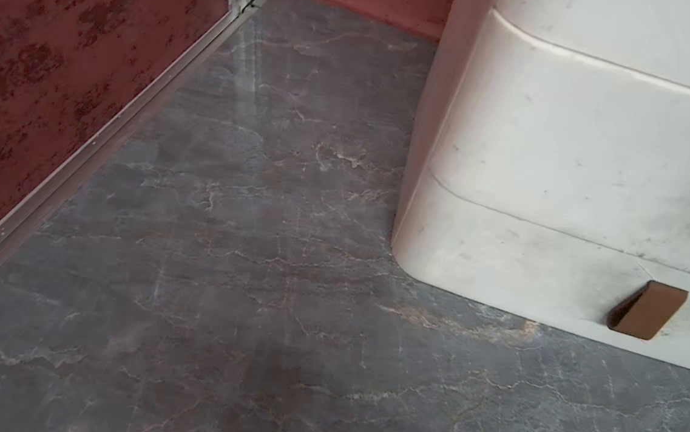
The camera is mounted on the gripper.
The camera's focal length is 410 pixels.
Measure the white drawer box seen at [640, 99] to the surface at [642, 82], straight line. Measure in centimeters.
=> 0.6
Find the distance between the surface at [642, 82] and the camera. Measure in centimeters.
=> 14.7
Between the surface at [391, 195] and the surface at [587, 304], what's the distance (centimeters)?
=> 14.0
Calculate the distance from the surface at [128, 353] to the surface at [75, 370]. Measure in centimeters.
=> 2.5
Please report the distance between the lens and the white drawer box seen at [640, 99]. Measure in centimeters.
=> 15.1
